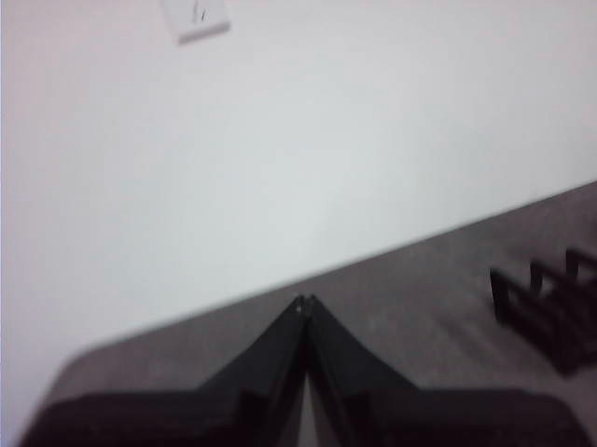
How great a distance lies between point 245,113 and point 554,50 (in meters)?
0.57

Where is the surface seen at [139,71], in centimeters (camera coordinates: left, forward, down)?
(25.7, 65.9, -23.8)

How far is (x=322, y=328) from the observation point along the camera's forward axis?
107 millimetres

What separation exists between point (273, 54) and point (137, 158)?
0.28 metres

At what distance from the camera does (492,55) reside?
749 millimetres

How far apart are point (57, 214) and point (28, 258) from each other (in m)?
0.09

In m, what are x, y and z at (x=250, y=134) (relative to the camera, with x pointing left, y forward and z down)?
(0.093, 0.716, -0.152)

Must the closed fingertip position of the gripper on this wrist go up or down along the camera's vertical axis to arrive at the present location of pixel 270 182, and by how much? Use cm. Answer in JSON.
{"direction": "up", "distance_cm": 10.0}

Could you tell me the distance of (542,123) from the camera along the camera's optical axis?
0.81 meters

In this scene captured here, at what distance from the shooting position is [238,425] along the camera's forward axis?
0.05 m

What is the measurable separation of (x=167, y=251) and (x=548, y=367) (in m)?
0.59

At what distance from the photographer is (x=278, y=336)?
0.333 feet

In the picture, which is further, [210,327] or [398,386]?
[210,327]

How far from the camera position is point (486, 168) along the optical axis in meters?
0.82

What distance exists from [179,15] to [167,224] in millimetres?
334

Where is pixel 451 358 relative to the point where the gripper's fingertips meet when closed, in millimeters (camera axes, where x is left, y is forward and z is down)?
(-177, 380, 135)

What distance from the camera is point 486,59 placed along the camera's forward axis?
75.0 centimetres

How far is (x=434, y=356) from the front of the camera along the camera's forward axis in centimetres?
52.2

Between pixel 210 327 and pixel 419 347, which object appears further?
pixel 210 327

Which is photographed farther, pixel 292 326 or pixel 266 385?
pixel 292 326

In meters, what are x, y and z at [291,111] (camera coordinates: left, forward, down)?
(0.023, 0.717, -0.192)

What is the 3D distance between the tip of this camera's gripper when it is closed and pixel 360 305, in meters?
0.55

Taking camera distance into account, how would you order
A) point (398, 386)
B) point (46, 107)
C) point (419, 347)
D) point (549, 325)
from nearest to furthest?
point (398, 386)
point (549, 325)
point (419, 347)
point (46, 107)

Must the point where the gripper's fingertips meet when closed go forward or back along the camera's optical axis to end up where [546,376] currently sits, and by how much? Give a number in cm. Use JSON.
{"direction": "forward", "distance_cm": 31.4}

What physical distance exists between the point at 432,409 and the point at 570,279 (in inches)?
19.46

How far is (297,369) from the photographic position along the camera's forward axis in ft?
0.35

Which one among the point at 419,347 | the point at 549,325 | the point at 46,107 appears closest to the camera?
the point at 549,325
